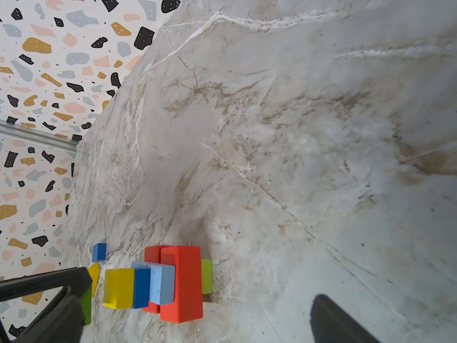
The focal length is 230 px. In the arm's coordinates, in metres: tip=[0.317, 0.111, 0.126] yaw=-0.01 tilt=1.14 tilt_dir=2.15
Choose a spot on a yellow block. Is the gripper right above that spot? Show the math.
Yellow block: at (119, 278)
Spot straight below the gripper: (319, 294)
Gap right in the image: about -0.124 m
Gap up in the image: about 0.011 m
Image right, in the arm's axes = (cos(yaw), sin(yaw)) = (cos(-0.01), sin(-0.01)) = (1.000, -0.010)
Image up, in the arm's axes = (-sin(yaw), cos(yaw)) = (0.010, 1.000)
Move = gap right * image right + gap up * image up = -0.124 * (1.000, -0.010) + 0.011 * (0.010, 1.000) = (-0.124, 0.012) m
New position = tip + move = (0.317, 0.111) + (-0.124, 0.012) = (0.193, 0.123) m
Length of the move = sqrt((-0.124)^2 + 0.012^2) = 0.125 m
Lined up (within 0.02 m)? 0.125 >= 0.02, so no
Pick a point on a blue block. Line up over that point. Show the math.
Blue block: at (143, 274)
Spot straight below the gripper: (319, 294)
Gap right in the image: about -0.123 m
Gap up in the image: about 0.014 m
Image right, in the arm's axes = (cos(yaw), sin(yaw)) = (cos(-0.01), sin(-0.01)) = (1.000, -0.010)
Image up, in the arm's axes = (-sin(yaw), cos(yaw)) = (0.010, 1.000)
Move = gap right * image right + gap up * image up = -0.123 * (1.000, -0.010) + 0.014 * (0.010, 1.000) = (-0.123, 0.015) m
New position = tip + move = (0.317, 0.111) + (-0.123, 0.015) = (0.194, 0.126) m
Length of the move = sqrt((-0.123)^2 + 0.015^2) = 0.124 m
Lined up to begin with (within 0.02 m)? 0.124 >= 0.02, so no
